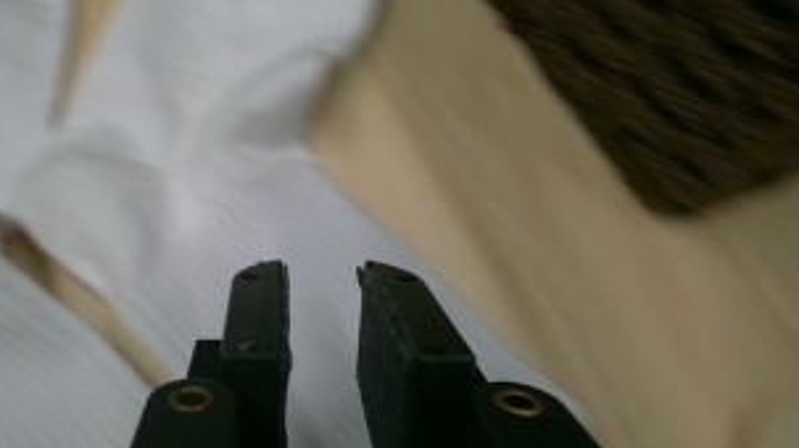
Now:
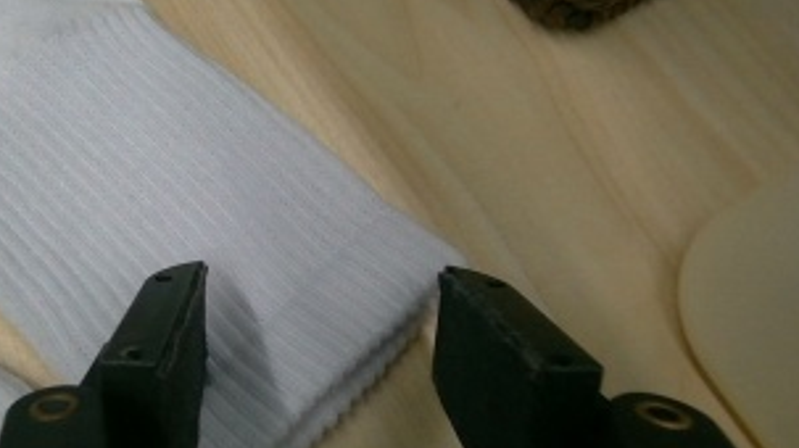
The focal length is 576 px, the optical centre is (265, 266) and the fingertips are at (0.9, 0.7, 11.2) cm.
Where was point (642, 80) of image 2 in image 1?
[725, 267]
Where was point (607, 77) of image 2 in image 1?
[698, 261]
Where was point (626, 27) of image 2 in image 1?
[716, 218]
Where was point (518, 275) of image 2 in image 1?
[611, 420]
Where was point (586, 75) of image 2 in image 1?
[681, 256]
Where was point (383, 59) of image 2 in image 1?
[518, 225]
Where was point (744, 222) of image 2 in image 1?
out of view
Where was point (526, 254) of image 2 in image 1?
[620, 403]
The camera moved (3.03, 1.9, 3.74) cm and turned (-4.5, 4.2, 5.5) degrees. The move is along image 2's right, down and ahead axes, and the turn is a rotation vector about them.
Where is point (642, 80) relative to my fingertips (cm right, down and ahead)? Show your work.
Same point in image 1: (725, 267)
Lens distortion: small
Without the rotation = (725, 267) rotated by (4.5, -4.2, -5.5) degrees = (658, 183)
Disparity in y = 183 - 80 = 103 px
Pixels from centre = 183 - 266 = -83 px
Depth = (focal length · move down - pixels from centre · move ahead) / disparity = (576 · 1.9 - (-83) · 3.74) / 103 = (1094.4 - (-310.42)) / 103 = 1404.82 / 103 = 13.6 cm
Right of the camera = (x - centre x) · depth / focal length = (642 - 265) · 13.6 / 576 = 8.9 cm
Down from the camera = (y - centre y) · depth / focal length = (80 - 266) · 13.6 / 576 = -4.4 cm
From the fingertips = (right, down, depth) - fingertips = (8.9, -4.4, 13.6) - (0.9, 0.7, 11.2) = (8.0, -5.1, 2.4) cm
Between the fingers? no
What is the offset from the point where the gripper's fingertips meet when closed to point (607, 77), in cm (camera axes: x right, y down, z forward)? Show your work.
Same point in image 1: (698, 261)
Lens distortion: small
Without the rotation = (698, 261) rotated by (4.5, -4.2, -5.5) degrees = (633, 179)
Disparity in y = 179 - 77 = 102 px
Pixels from centre = 179 - 266 = -87 px
Depth = (focal length · move down - pixels from centre · move ahead) / disparity = (576 · 1.9 - (-87) · 3.74) / 102 = (1094.4 - (-325.38)) / 102 = 1419.78 / 102 = 13.9 cm
Right of the camera = (x - centre x) · depth / focal length = (607 - 265) · 13.9 / 576 = 8.3 cm
Down from the camera = (y - centre y) · depth / focal length = (77 - 266) · 13.9 / 576 = -4.6 cm
From the fingertips = (right, down, depth) - fingertips = (8.3, -4.6, 13.9) - (0.9, 0.7, 11.2) = (7.4, -5.3, 2.7) cm
Between the fingers? no
